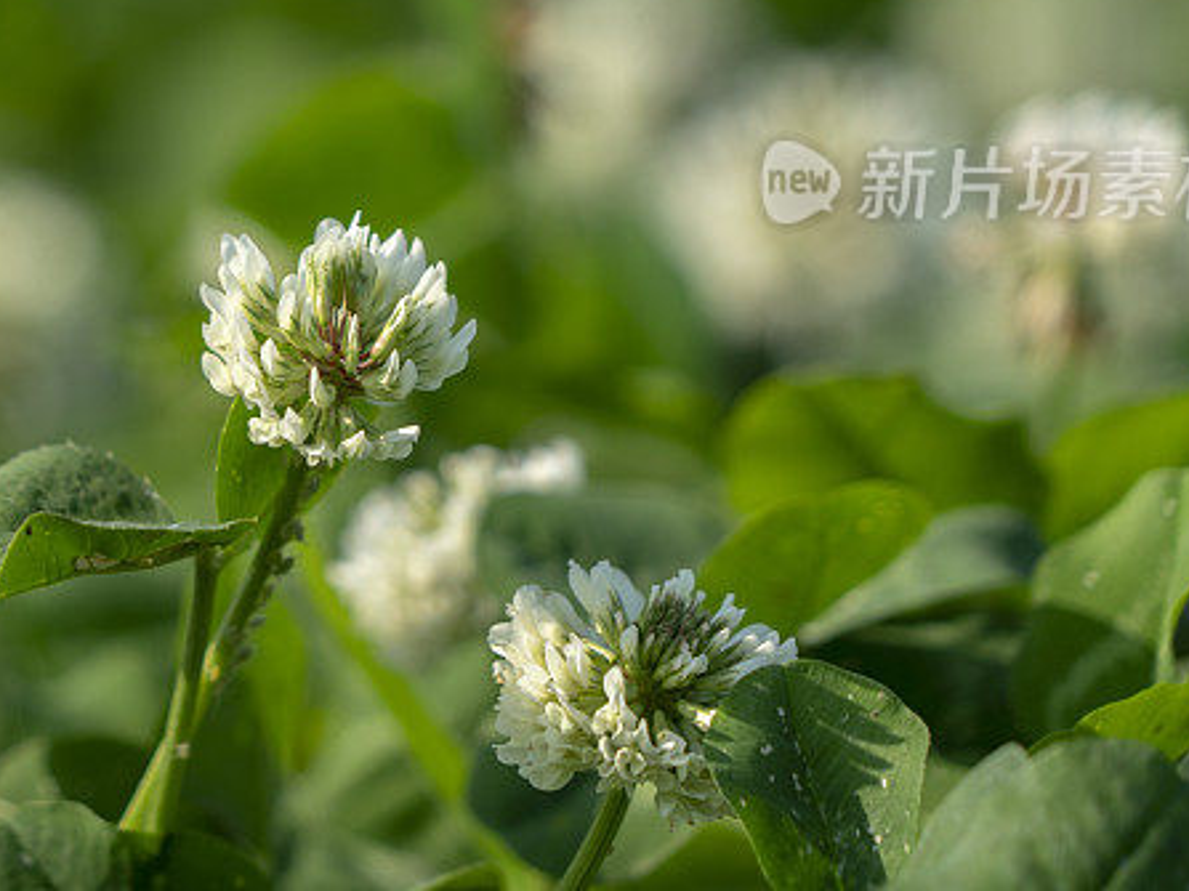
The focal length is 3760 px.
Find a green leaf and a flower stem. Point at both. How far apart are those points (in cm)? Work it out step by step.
Green leaf: at (43, 527), depth ≈ 23.0 cm
Flower stem: at (216, 652), depth ≈ 24.3 cm
Difference across the image ≈ 1.4 cm
Depth difference = 24.3 - 23.0 = 1.3 cm
Straight-line distance = √(difference across the image² + depth difference²) = √(1.4² + 1.3²) = 1.9 cm
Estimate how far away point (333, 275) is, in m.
0.234
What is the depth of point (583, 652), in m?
0.232
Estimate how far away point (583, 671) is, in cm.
23.2
